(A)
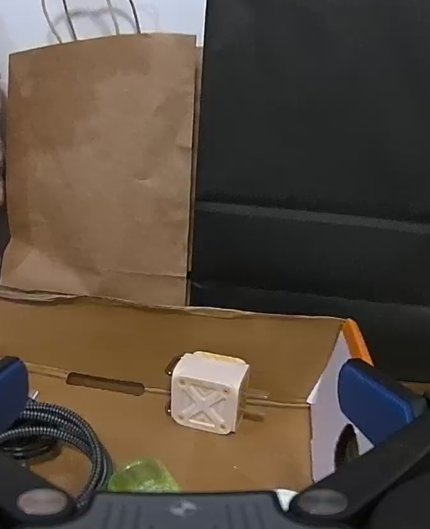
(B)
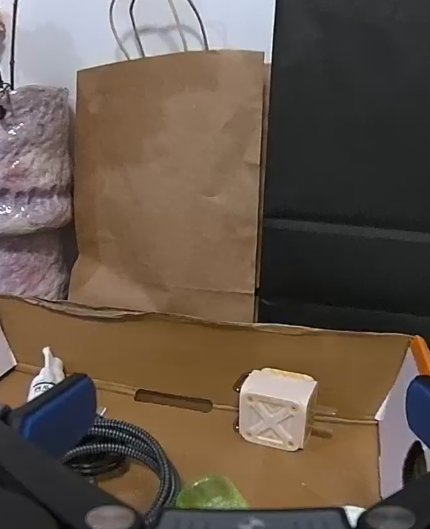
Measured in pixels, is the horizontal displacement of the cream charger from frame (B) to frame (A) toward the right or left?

Left

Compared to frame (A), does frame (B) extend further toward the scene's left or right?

Left

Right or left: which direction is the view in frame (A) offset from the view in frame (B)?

Right

